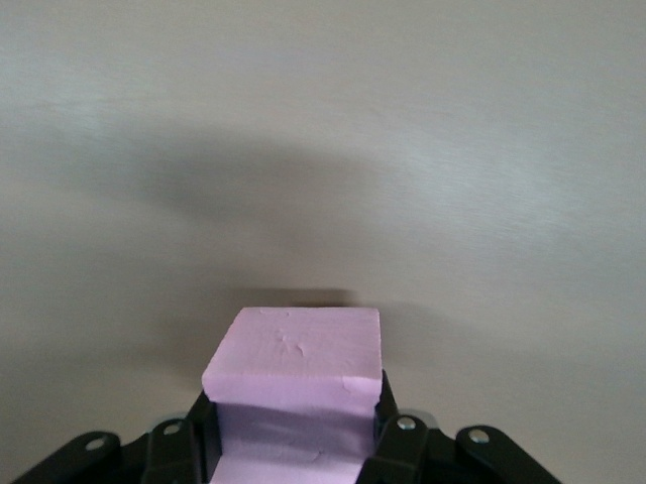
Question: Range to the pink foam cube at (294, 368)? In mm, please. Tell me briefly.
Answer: 127 millimeters.

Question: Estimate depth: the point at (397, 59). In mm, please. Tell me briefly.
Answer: 190 millimeters, roughly.

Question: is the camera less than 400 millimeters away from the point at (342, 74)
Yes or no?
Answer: yes

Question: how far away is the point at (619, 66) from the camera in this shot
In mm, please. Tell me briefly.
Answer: 186 millimeters, roughly.

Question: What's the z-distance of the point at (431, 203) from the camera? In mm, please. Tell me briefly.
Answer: Estimated at 201 millimeters.

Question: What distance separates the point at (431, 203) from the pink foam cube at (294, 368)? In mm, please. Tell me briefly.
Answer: Estimated: 116 millimeters.

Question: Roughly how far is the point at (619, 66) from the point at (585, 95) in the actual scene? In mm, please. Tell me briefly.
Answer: Straight line: 19 millimeters.

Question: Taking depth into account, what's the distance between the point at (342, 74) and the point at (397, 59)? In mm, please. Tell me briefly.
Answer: I'd say 27 millimeters.

